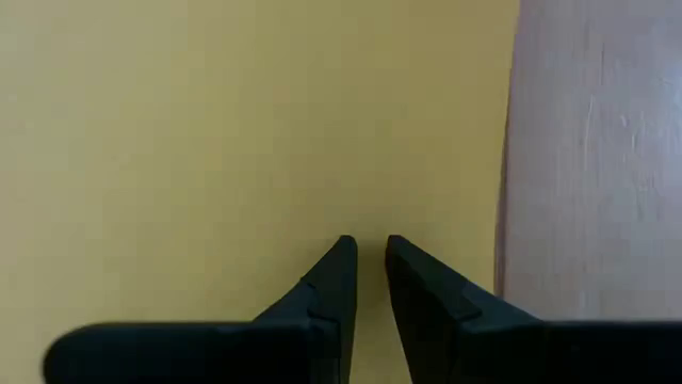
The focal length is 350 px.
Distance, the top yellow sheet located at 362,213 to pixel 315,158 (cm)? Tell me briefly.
Around 2.3cm.

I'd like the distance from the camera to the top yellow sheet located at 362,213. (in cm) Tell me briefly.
The top yellow sheet located at 362,213 sits about 10.8cm away.

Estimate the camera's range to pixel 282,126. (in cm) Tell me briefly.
Looks like 11.0cm.

